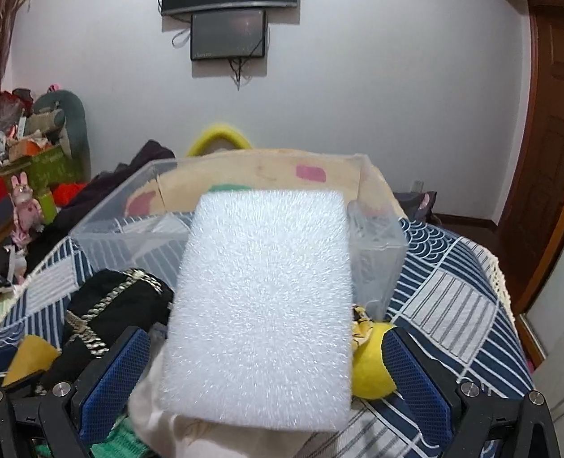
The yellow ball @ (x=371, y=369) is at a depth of 13.2 cm.
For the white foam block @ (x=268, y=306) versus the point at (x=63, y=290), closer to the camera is the white foam block @ (x=268, y=306).
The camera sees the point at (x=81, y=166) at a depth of 142.8 cm.
